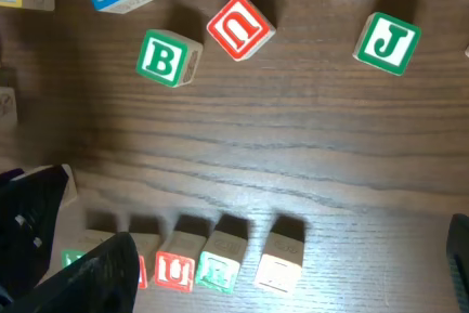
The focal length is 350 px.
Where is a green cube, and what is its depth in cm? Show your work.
Pixel: (389, 38)
Edge pixels: (361, 32), (411, 53)
Apparent size = sqrt((411 - 361)**2 + (53 - 32)**2) = 54 px
Real size ~ 3.2 cm
Distance from the camera = focal length * real size / apparent size = 350 * 3.2 / 54 = 20.7 cm
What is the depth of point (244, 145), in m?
0.267
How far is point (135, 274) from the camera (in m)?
0.095
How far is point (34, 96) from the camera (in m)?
0.279
